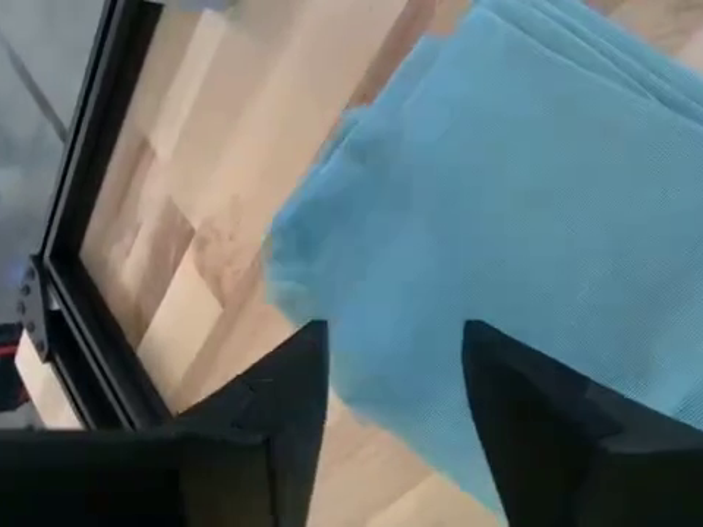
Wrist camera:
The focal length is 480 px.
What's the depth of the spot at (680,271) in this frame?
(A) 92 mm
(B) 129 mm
B

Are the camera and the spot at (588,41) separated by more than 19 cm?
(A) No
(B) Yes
A

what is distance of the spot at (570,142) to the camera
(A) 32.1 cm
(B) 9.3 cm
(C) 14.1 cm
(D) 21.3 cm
C

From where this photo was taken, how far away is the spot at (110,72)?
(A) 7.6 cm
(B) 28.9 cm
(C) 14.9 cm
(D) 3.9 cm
B

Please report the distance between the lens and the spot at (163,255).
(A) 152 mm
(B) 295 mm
B

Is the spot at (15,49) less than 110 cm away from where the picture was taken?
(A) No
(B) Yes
A

